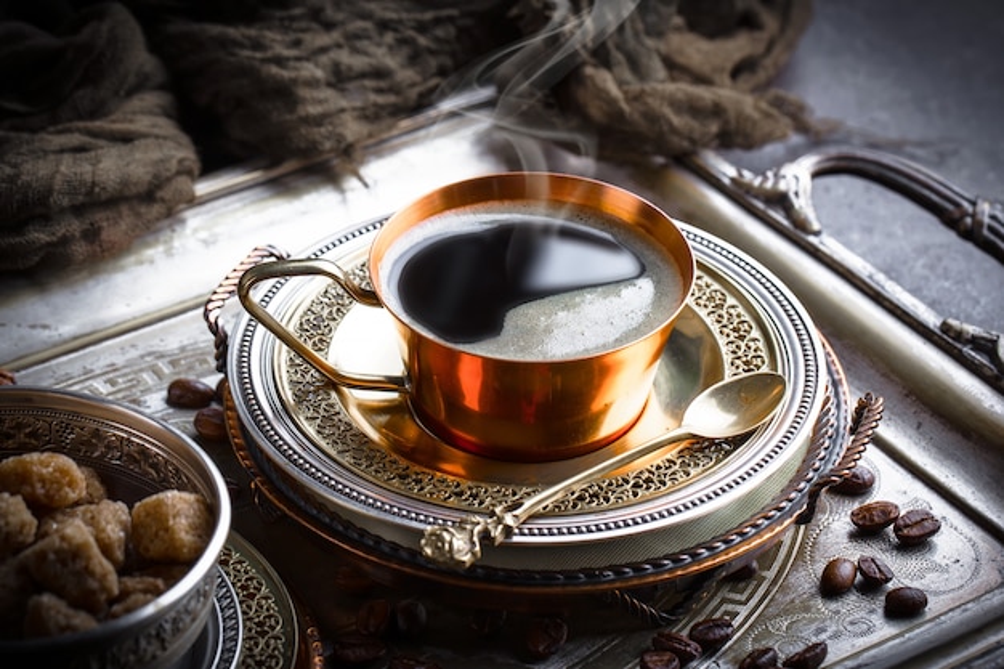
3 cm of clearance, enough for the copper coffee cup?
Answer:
no
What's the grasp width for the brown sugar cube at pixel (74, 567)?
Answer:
I'd put it at 2.0 cm.
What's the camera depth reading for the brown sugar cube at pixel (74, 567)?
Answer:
Depth: 39.8 cm.
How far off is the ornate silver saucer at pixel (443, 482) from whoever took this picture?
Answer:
About 45.4 cm from the camera.
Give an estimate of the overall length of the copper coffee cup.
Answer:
Somewhere around 10.9 cm.
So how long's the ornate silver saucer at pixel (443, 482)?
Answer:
Somewhere around 15.6 cm.
